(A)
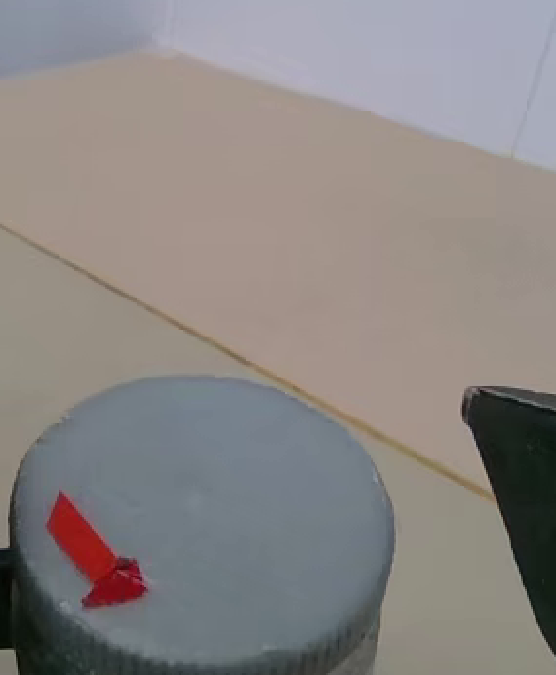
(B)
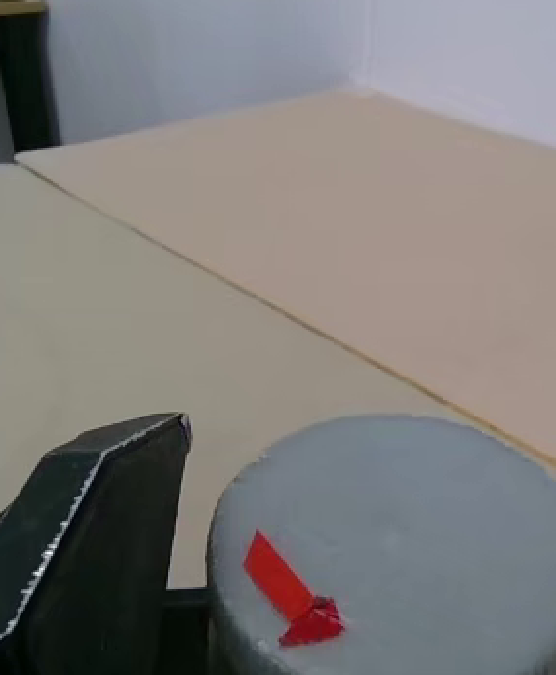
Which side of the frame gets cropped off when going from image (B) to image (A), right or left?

left

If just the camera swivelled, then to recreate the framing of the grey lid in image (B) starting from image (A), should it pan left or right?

left

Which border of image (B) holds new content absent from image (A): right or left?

left

